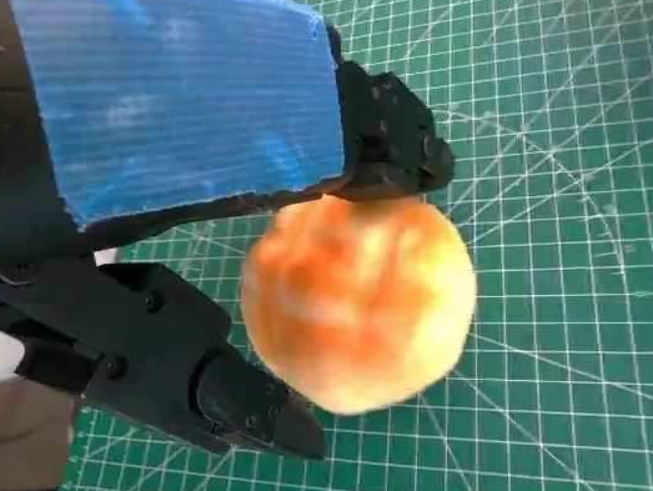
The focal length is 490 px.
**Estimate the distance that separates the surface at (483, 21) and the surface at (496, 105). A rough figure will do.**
Roughly 0.05 m.

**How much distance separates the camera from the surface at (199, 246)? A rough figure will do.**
0.23 m, roughly.

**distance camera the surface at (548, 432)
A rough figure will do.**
It's 0.15 m away.

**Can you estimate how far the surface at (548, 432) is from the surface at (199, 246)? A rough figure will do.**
Estimated: 0.16 m.

